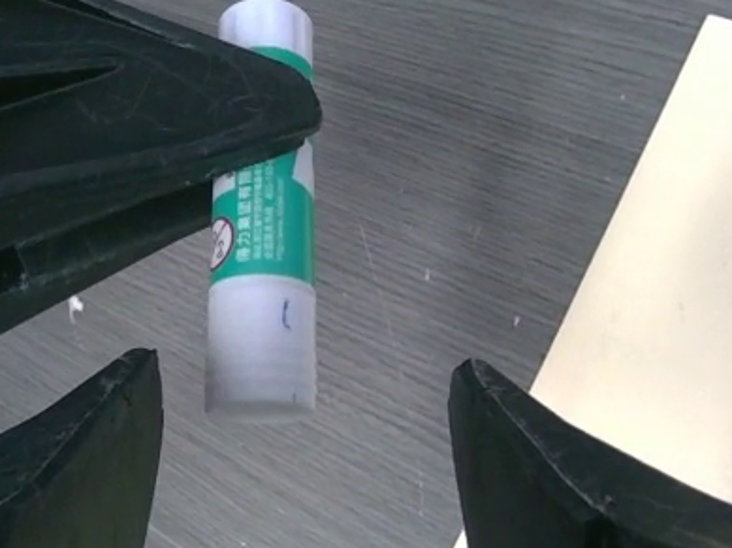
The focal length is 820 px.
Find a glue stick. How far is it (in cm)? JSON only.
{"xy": [260, 292], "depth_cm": 14.2}
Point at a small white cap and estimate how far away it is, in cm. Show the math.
Pixel: (260, 23)
Edge pixels: (223, 13), (311, 36)
Apparent size = √((311 − 223)² + (36 − 13)²) = 91 px
Actual size ≈ 1.8 cm
Depth = focal length × actual size / apparent size = 820 × 1.8 / 91 = 16.2 cm
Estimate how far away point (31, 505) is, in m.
0.082
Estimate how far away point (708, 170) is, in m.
0.241
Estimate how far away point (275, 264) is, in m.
0.144
